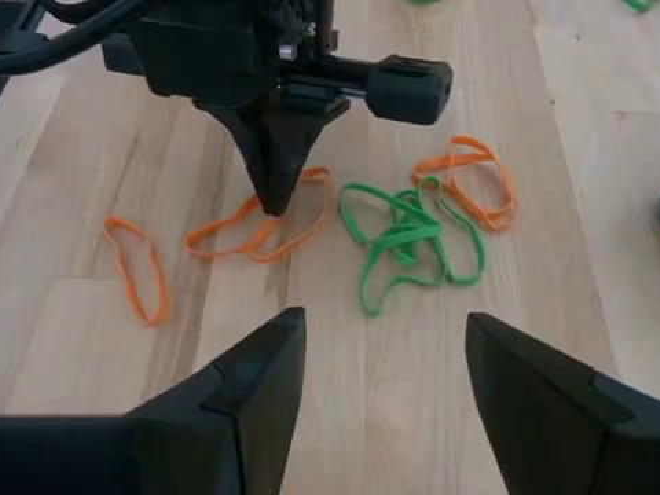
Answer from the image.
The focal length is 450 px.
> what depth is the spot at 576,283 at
26.3 cm.
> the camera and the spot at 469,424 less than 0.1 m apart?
No.
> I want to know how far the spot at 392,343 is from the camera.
24.9 cm.
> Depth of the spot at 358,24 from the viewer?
37.7 cm.
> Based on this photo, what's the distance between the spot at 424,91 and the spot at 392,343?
13.4 cm.
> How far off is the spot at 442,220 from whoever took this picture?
28.6 cm.
